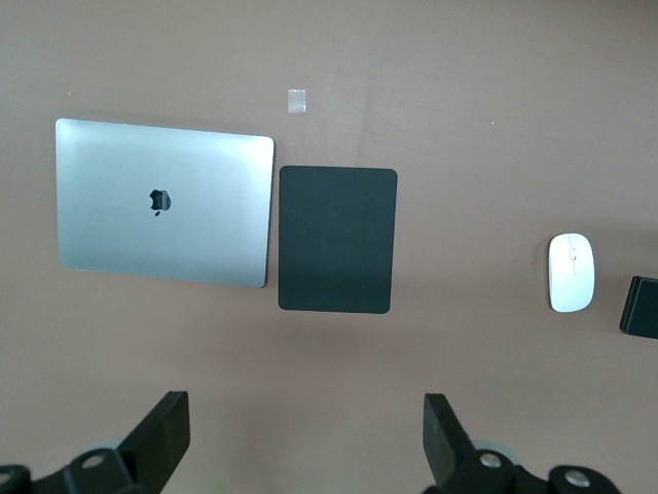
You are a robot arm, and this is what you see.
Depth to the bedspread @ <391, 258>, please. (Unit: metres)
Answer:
I can't spot any bedspread.
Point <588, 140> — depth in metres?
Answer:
Somewhere near 0.533 m.
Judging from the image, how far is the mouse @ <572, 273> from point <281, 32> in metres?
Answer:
~0.509 m
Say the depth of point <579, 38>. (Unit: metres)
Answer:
Looks like 0.512 m.
